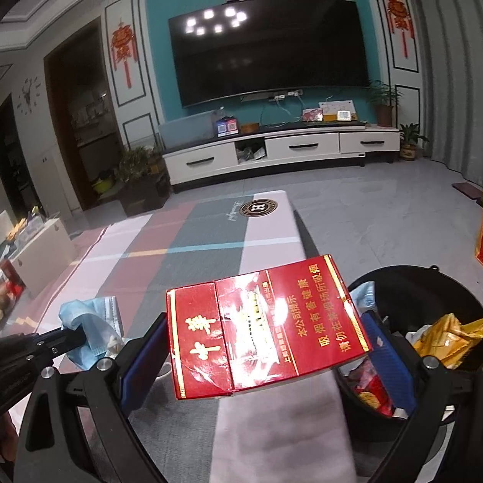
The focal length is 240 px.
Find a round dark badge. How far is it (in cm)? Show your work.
Position in the image: (261, 206)
Endpoints: (240, 209), (277, 206)
Size in pixels = √((277 − 240)² + (209 − 206)²) = 37 px
Physical size ≈ 8.4 cm
Depth = focal length × physical size ÷ size in pixels = 240 × 8.4 ÷ 37 = 54.5 cm
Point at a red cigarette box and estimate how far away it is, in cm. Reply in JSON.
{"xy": [256, 329], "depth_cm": 10.0}
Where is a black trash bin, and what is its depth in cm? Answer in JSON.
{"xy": [414, 296], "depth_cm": 29.6}
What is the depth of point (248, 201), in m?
0.553
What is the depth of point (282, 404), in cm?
19.1
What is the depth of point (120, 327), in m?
0.163
